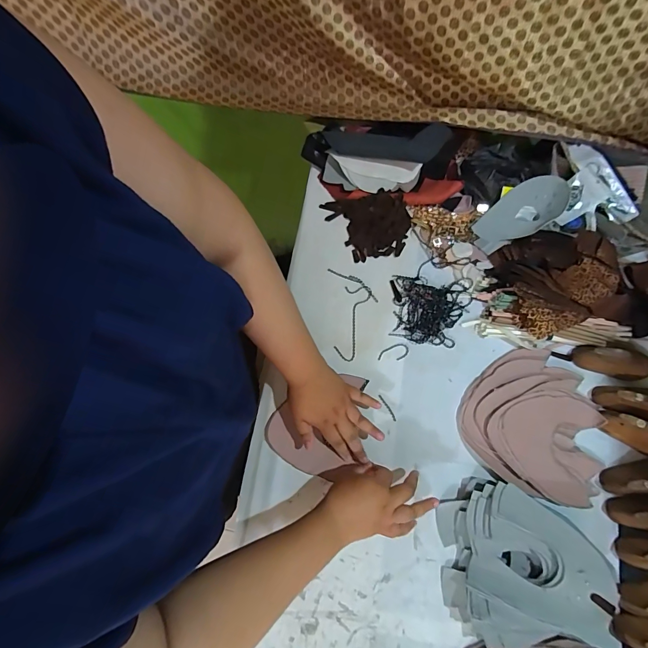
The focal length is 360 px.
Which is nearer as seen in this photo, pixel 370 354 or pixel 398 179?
pixel 370 354

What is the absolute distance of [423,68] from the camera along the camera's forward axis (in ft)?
2.247

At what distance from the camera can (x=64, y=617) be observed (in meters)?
0.194

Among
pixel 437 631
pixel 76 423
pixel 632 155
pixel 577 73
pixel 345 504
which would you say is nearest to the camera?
pixel 76 423

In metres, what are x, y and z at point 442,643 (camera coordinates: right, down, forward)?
(0.169, 0.458, 0.515)

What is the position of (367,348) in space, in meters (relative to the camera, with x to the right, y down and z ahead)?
(0.077, 0.043, 0.630)

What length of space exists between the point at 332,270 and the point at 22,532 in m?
0.554

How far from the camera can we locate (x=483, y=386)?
2.006 ft

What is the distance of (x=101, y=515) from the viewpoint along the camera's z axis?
0.215 m

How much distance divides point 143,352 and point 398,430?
456mm

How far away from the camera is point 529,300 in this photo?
1.980ft

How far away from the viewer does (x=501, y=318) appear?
63.6 centimetres

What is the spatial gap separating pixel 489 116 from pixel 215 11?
1.805 feet

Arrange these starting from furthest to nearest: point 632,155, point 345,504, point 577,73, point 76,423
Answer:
point 632,155 → point 577,73 → point 345,504 → point 76,423

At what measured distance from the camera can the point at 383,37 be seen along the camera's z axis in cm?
64.3

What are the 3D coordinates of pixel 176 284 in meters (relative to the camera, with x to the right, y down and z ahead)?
(-0.110, -0.029, 0.267)

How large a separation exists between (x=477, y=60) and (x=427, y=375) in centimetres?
54.6

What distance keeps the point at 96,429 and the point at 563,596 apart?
0.612 meters

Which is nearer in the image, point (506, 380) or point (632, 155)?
point (506, 380)

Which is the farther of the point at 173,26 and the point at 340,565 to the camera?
the point at 173,26

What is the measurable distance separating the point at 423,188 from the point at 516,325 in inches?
12.21

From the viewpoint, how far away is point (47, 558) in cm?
18.7

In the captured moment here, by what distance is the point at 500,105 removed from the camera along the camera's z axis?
71.5 centimetres
